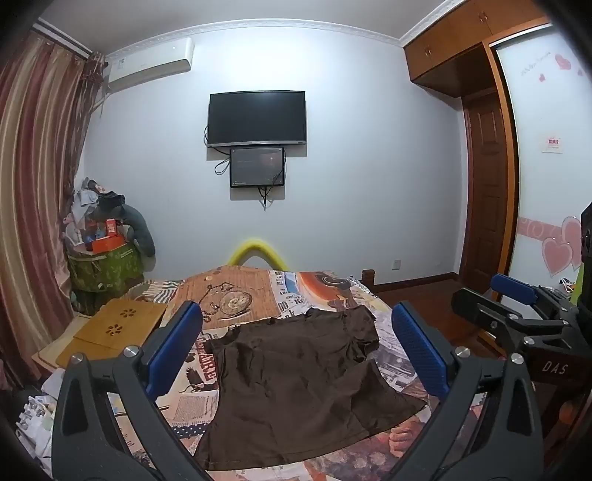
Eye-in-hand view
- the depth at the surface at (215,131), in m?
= 1.45
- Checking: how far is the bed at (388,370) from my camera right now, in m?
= 0.42
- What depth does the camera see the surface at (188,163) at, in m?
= 1.54
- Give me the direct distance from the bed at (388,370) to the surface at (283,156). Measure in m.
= 1.48
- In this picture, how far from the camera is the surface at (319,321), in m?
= 0.61
